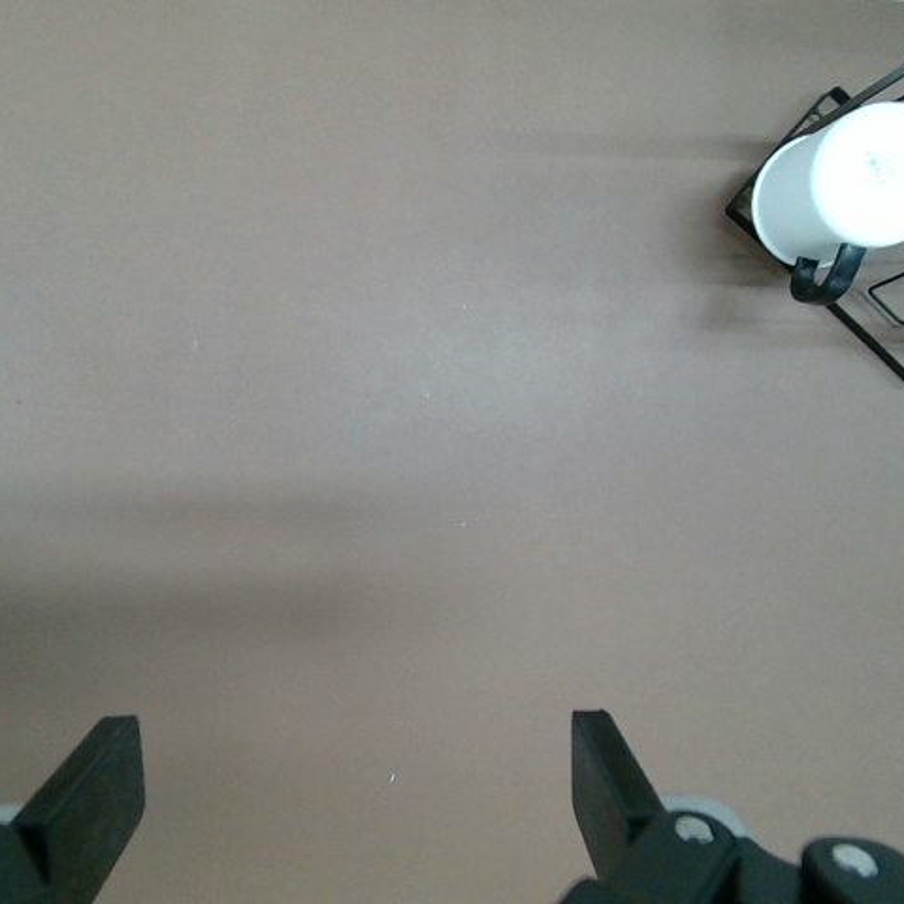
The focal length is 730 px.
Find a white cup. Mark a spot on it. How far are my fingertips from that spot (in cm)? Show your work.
Where the fingertips would meet: at (359, 720), depth ≈ 16.4 cm
White cup: at (869, 179), depth ≈ 45.5 cm
Forward = object depth - fingertip depth = 45.5 - 16.4 = 29.1 cm
Right of the fingertips ≈ 30.1 cm
Down from the fingertips ≈ -23.3 cm
Distance = √(forward² + right² + down²) = √(29.1² + 30.1² + (-23.3)²) = 47.9 cm
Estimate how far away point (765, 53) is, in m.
0.590
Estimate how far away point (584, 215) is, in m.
0.596
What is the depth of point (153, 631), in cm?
60.8
